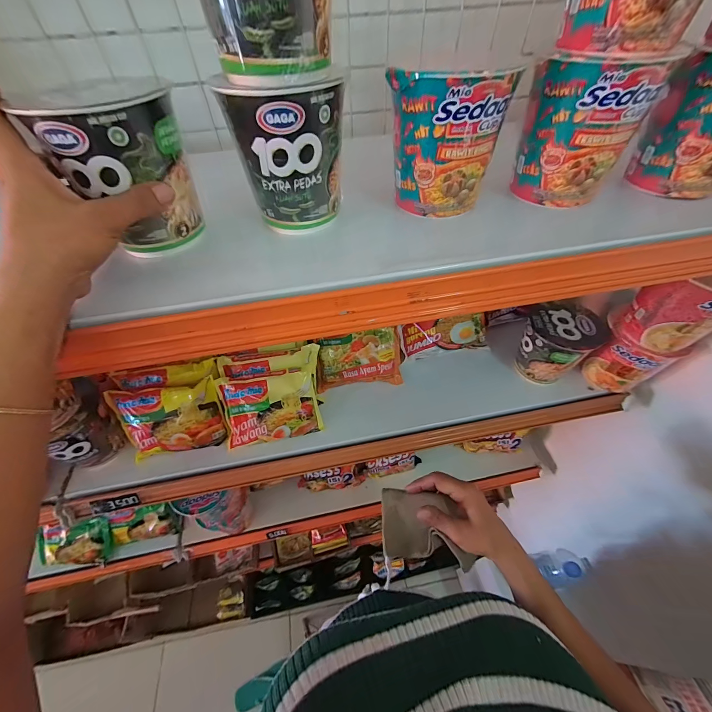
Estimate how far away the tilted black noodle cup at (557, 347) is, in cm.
50.6
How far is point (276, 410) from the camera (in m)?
0.455
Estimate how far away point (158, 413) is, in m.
0.437
